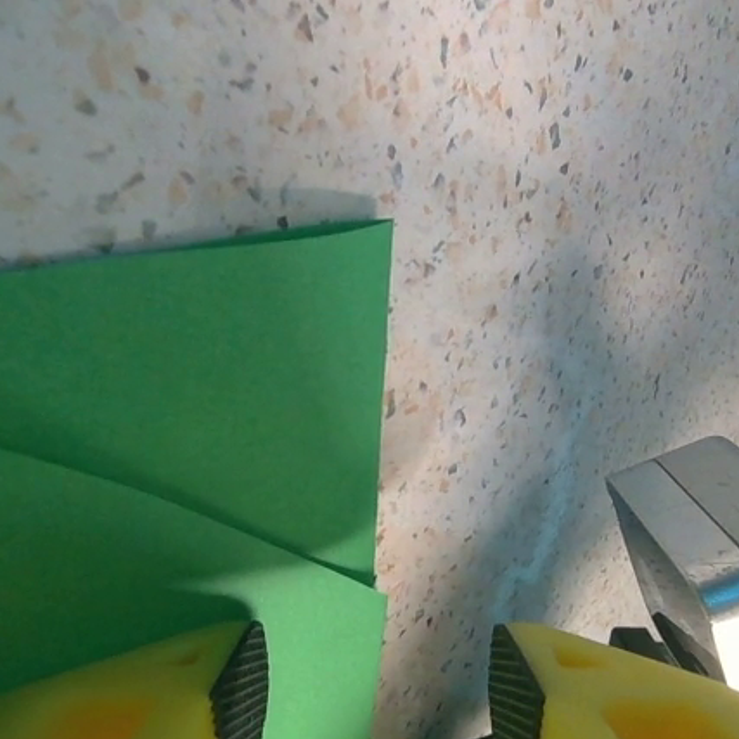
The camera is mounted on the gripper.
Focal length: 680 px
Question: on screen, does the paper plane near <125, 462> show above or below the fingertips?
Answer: above

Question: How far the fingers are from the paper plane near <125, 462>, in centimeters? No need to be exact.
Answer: roughly 5 cm

